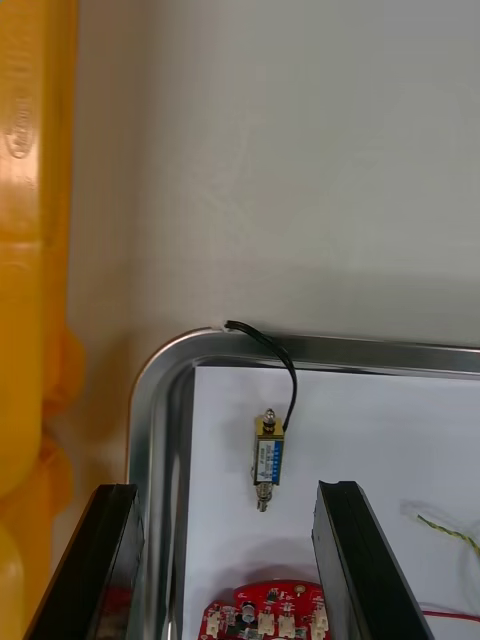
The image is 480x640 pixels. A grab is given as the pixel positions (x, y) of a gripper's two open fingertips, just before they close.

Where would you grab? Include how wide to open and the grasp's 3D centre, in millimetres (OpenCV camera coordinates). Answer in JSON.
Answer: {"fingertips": [[230, 439], [300, 443]], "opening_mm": 36, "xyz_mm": [18, 66, 199]}

